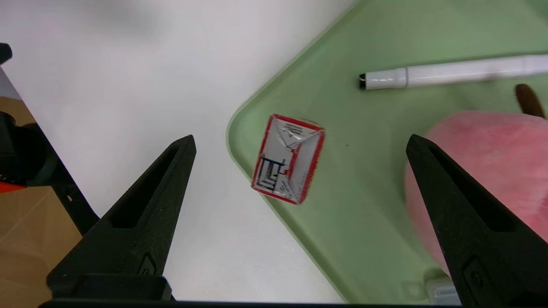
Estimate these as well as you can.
Question: What is the maximum extent of the small red drink carton, in cm? Round it.
Answer: 5 centimetres.

Question: Check whether the width of the small red drink carton is under 2 centimetres.
Answer: No.

Question: Can you tell me whether the small red drink carton or the white marker is closer to the camera?
Answer: The small red drink carton.

